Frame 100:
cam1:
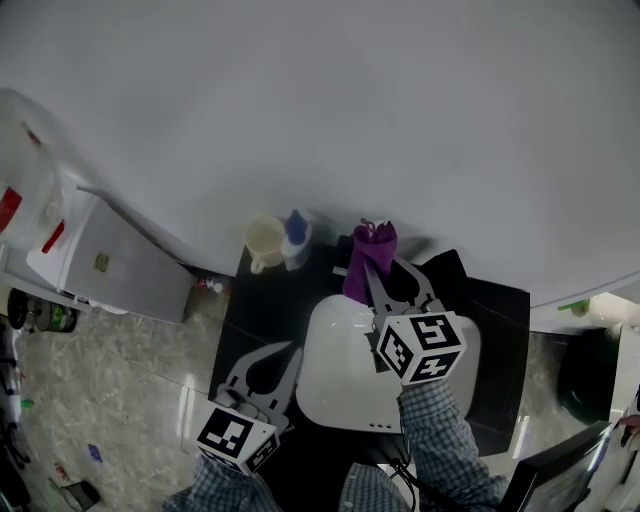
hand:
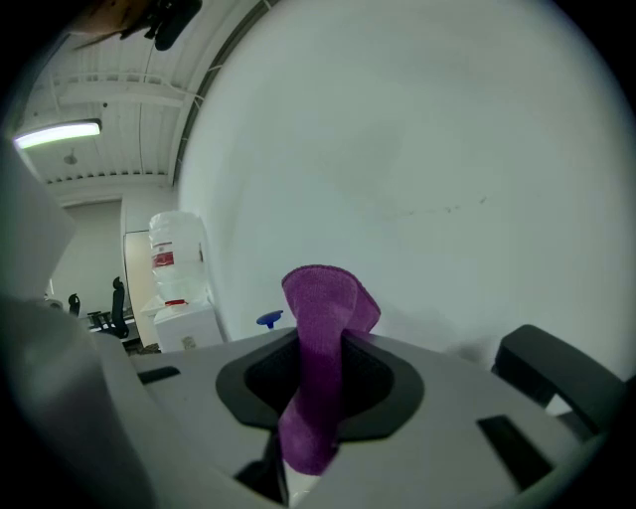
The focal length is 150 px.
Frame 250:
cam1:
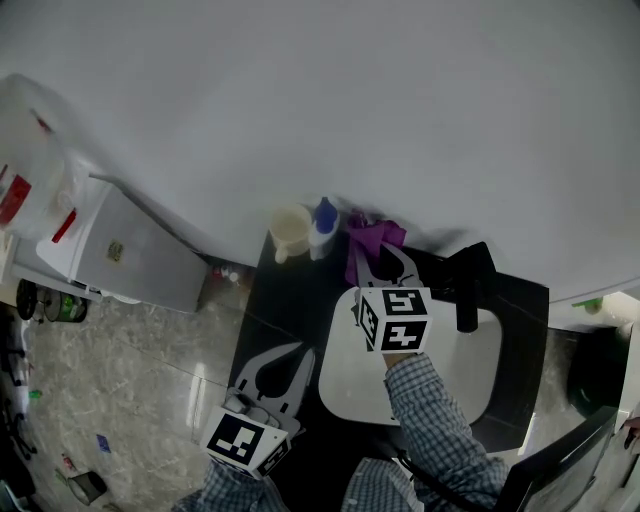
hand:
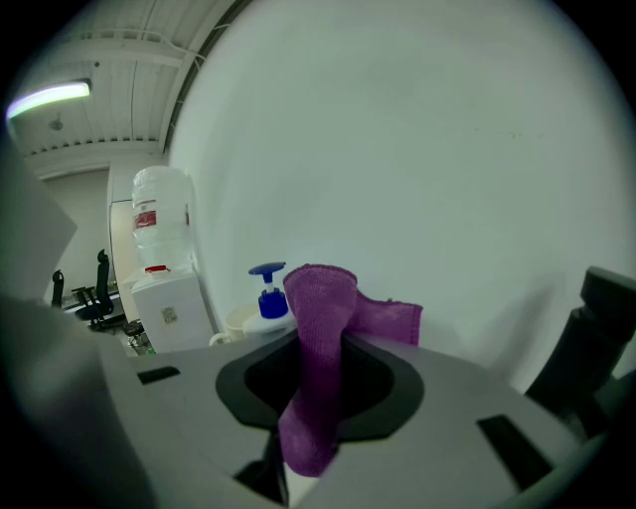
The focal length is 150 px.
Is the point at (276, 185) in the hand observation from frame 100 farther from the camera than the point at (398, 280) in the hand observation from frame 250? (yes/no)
Yes.
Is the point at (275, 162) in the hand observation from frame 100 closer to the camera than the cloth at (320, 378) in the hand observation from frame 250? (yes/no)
No.
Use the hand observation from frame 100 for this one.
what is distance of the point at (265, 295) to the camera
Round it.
30 cm.
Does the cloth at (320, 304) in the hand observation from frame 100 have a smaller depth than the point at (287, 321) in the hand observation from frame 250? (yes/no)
Yes.
